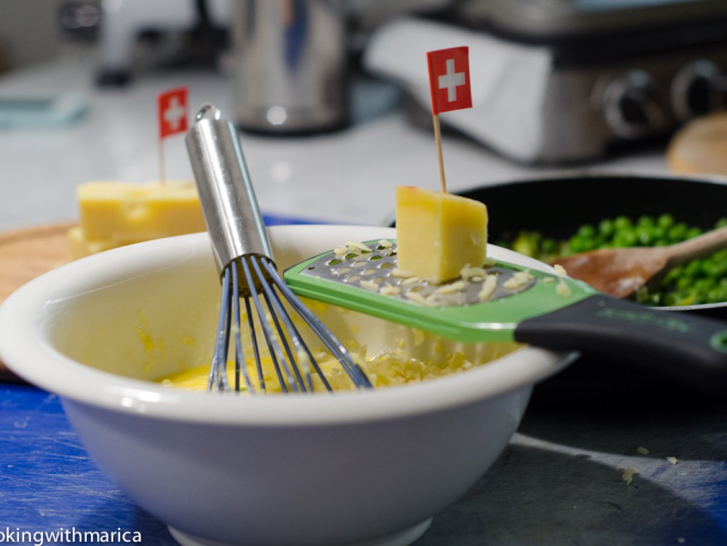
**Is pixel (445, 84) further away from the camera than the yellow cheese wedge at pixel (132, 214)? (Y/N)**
N.

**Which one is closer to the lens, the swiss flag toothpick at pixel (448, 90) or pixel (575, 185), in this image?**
The swiss flag toothpick at pixel (448, 90).

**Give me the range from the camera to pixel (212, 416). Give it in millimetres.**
464 millimetres.

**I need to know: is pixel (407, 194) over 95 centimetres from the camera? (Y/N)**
N.

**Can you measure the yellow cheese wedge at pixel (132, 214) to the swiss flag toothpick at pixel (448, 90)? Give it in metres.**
0.268 metres.

